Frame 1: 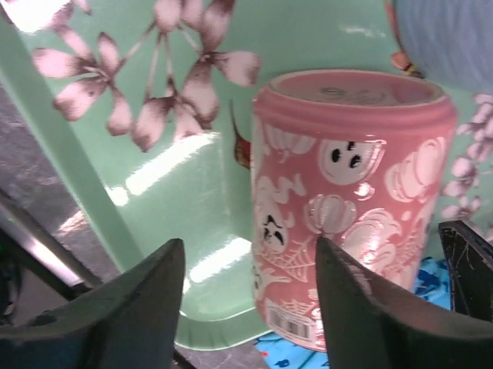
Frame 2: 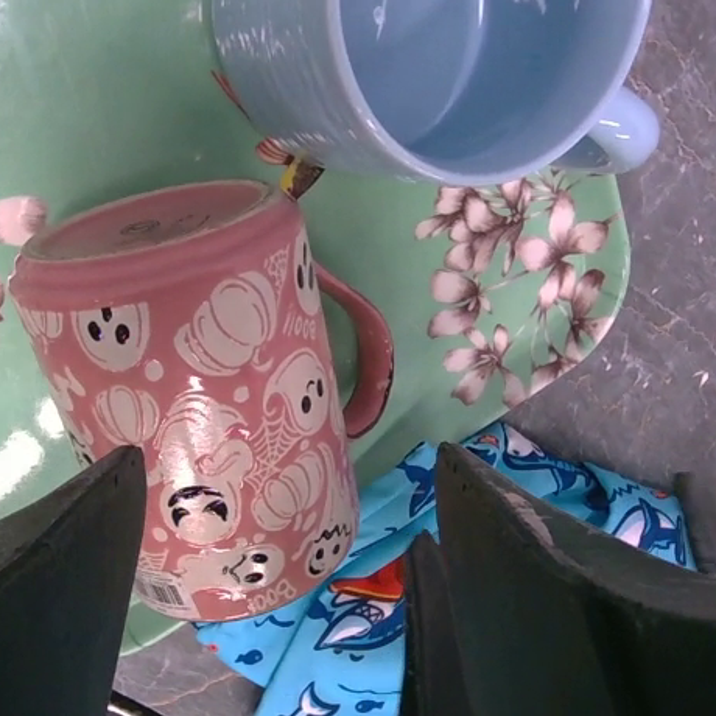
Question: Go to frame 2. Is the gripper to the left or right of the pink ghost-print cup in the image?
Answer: right

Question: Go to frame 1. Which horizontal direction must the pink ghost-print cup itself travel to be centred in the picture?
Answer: left

